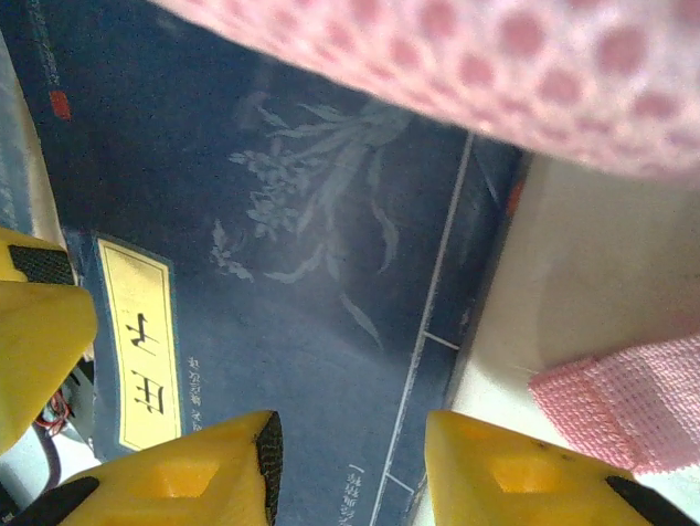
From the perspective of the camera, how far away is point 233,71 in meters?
0.092

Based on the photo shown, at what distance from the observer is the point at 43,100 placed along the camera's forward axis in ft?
0.401

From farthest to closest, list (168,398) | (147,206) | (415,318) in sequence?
1. (168,398)
2. (147,206)
3. (415,318)

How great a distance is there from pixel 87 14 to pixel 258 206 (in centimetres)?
6.0

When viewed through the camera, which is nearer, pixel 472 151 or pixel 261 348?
pixel 472 151

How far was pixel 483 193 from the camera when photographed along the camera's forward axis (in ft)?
0.259

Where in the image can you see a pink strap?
(626, 409)

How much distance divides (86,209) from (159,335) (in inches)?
1.79

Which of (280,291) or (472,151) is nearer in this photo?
(472,151)

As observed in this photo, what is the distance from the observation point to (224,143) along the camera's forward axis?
101 mm

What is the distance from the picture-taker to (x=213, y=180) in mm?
107

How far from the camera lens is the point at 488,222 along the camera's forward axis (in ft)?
0.266

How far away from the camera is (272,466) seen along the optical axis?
8.7 cm

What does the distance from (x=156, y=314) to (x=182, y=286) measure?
19 millimetres

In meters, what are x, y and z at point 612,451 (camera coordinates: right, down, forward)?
(0.057, 0.041, 0.092)

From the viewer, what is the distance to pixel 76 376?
0.240m

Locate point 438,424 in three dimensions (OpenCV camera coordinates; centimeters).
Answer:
(1.7, 3.1, 8.3)

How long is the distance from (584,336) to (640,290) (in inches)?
0.56
